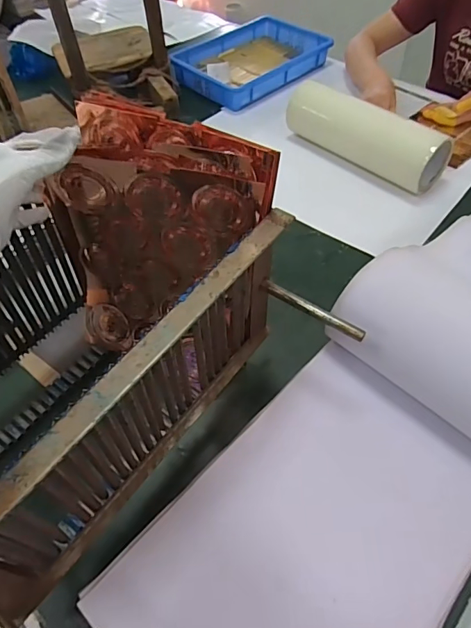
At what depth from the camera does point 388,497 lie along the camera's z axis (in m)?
0.454

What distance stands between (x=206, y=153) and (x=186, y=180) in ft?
0.111

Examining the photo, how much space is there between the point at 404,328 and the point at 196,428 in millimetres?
272

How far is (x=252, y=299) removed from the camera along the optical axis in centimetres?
49.1

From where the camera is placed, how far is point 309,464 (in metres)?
0.478

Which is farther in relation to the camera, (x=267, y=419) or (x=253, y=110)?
(x=253, y=110)

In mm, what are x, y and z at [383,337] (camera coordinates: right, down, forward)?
(165, 27, 492)

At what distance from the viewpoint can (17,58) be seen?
1104mm

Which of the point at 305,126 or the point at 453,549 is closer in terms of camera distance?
the point at 453,549

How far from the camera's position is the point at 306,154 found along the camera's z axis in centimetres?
90.9

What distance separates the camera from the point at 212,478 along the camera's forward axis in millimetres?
470

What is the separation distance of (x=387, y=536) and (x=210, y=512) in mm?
179

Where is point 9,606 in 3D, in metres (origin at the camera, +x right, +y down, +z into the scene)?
(-0.183, 0.237, 0.357)

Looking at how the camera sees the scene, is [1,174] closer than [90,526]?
Yes

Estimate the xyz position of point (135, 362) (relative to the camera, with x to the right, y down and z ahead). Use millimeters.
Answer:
(-74, 36, 323)

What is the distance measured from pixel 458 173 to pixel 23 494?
2.845 ft

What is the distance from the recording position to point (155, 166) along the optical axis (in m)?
0.418

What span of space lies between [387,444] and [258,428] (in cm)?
14.0

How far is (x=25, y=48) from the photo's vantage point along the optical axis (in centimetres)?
110.3

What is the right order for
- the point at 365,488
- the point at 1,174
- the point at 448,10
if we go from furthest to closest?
the point at 448,10 → the point at 365,488 → the point at 1,174

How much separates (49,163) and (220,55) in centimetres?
94.9

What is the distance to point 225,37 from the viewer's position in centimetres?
115.8

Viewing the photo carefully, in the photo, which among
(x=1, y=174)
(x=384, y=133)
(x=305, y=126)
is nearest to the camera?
(x=1, y=174)
